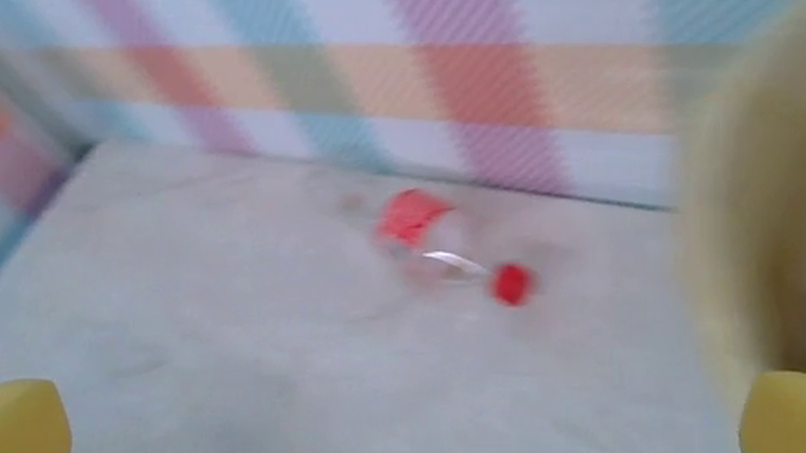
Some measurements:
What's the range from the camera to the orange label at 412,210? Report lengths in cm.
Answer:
around 54.1 cm
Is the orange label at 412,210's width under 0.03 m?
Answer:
nope
